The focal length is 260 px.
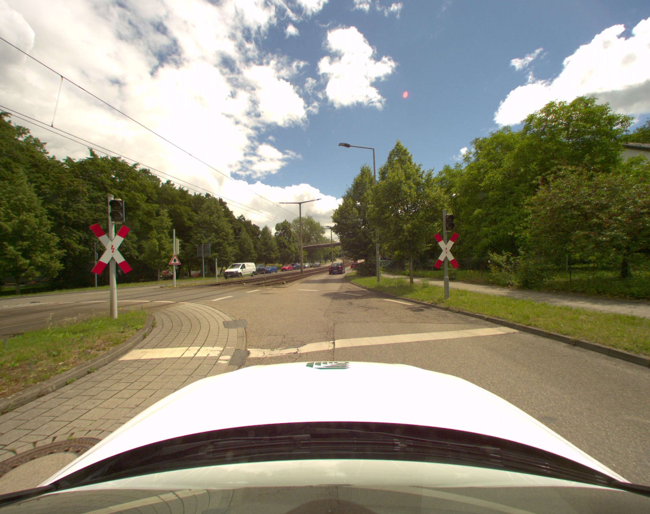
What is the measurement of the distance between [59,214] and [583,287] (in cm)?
3337

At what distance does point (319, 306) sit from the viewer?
9140 millimetres

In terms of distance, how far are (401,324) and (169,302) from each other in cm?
921

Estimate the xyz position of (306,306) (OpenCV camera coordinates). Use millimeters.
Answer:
(-654, 1703, 9148)

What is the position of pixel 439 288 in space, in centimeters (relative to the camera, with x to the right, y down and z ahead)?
(485, 133, 1113)

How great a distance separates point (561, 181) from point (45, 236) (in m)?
29.2

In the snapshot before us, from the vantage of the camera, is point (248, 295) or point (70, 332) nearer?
point (70, 332)

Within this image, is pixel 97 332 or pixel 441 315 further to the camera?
pixel 441 315

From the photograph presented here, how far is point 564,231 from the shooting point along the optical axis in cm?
961

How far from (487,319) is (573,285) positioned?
16.8 ft

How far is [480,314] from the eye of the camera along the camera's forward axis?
7.08 m

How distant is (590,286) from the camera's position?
28.2 ft

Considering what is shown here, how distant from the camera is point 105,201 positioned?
1155 inches

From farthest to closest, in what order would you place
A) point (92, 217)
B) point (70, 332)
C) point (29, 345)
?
point (92, 217) > point (70, 332) > point (29, 345)

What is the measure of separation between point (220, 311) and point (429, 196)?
10300 millimetres

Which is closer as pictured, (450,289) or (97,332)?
(97,332)

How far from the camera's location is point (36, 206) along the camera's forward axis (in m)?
19.1

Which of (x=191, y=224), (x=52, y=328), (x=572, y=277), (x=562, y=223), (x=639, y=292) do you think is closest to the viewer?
(x=52, y=328)

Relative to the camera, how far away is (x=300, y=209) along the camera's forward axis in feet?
125

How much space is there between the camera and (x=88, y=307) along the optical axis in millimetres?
10020

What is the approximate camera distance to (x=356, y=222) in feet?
71.0

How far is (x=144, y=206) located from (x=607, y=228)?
125 ft

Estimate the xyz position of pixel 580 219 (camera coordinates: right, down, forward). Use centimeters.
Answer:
(972, -141, 1008)
